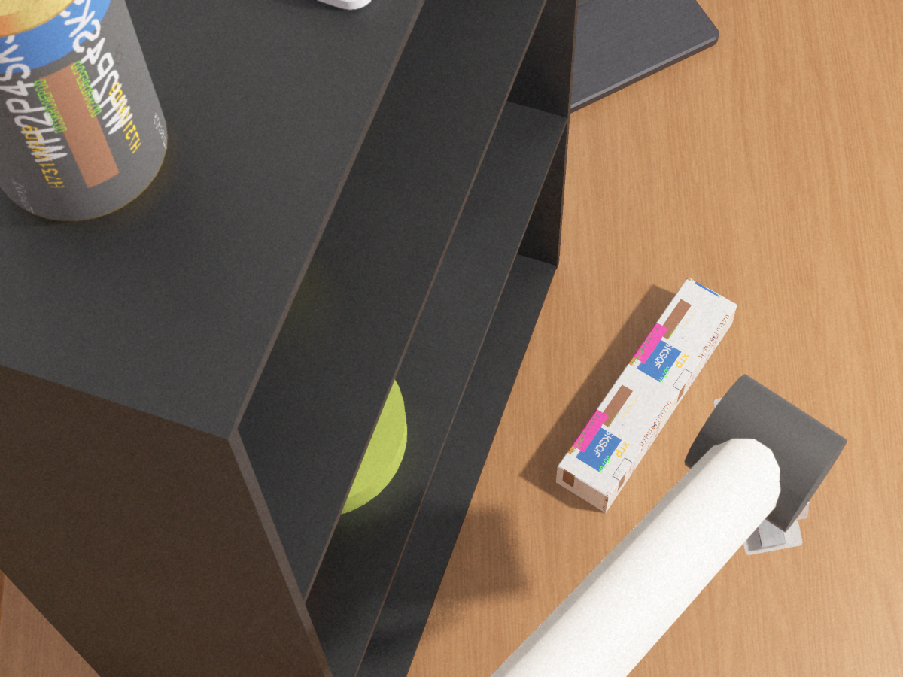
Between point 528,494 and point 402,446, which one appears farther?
point 528,494

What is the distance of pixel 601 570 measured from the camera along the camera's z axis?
27.73 inches

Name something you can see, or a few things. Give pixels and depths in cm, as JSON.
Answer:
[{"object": "box", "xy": [646, 395], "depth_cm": 125.6}]

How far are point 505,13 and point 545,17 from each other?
5.62 inches

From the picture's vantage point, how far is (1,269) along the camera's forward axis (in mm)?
593

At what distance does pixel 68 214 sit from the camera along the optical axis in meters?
0.592

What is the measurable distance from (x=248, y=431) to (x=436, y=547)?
1.506 ft

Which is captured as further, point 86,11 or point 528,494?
point 528,494

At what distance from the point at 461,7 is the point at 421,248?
0.505ft

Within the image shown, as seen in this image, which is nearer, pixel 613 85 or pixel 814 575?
pixel 814 575

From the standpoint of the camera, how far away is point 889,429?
1279mm

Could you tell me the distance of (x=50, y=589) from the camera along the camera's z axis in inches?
36.44

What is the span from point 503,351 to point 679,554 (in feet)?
1.983

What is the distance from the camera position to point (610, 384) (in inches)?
51.20

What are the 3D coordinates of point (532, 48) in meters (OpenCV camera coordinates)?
(0.054, -0.192, 1.079)

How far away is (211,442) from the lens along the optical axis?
0.572 m

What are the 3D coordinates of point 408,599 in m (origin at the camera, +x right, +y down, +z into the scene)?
(-0.032, 0.196, 1.223)

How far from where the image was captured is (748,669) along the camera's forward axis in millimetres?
1201
